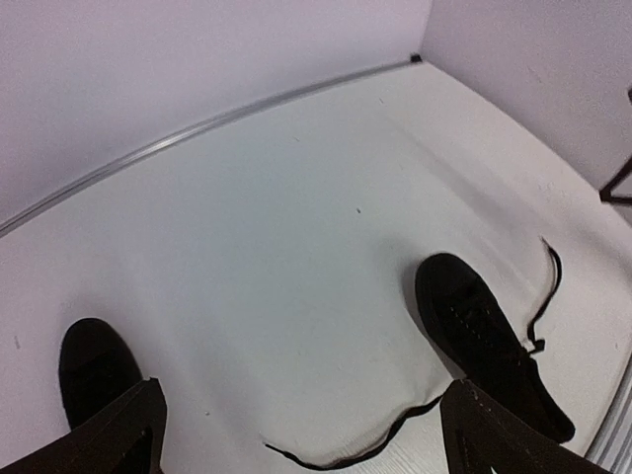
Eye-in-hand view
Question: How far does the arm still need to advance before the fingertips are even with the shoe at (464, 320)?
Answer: About 173 mm.

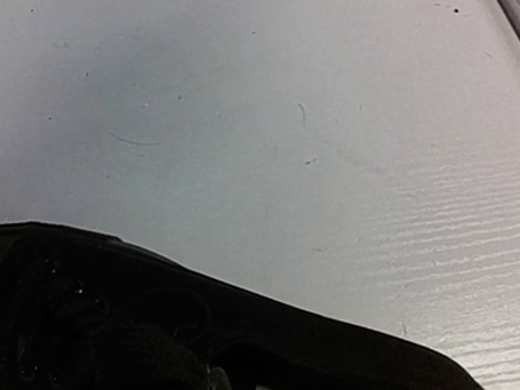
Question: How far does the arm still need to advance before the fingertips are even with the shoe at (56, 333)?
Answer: About 47 mm.

